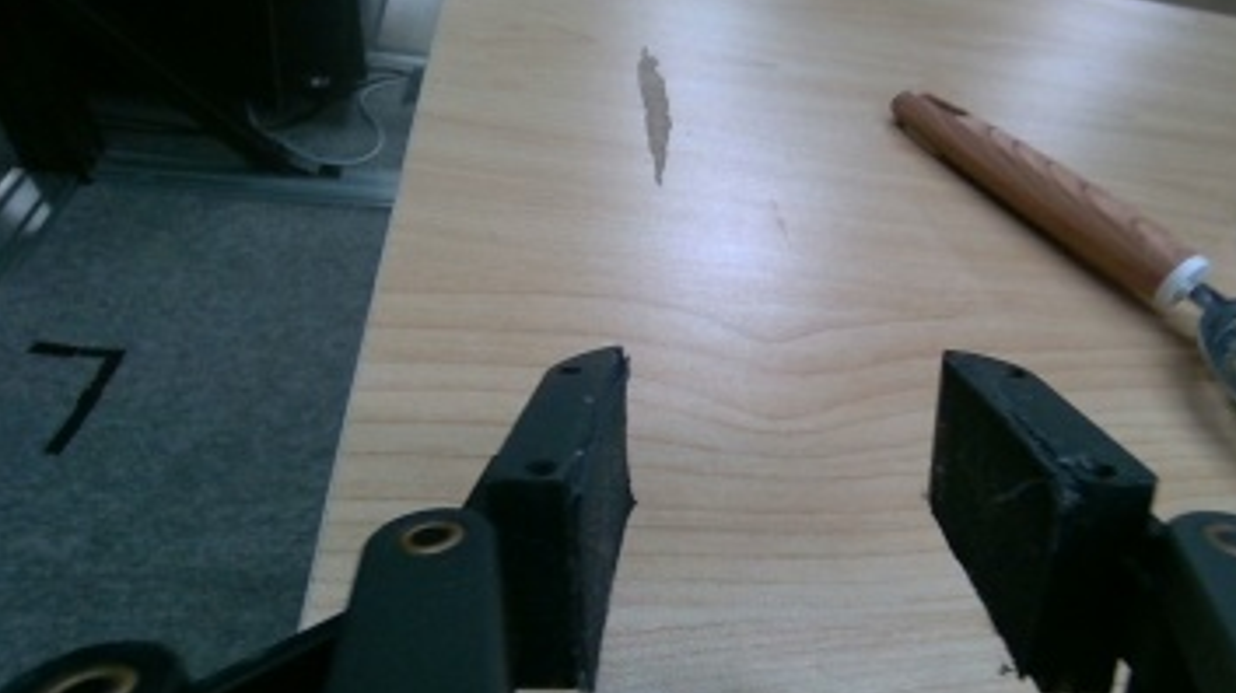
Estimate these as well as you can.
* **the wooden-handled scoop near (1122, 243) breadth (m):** 0.020
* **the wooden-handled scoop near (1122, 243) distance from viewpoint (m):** 0.226
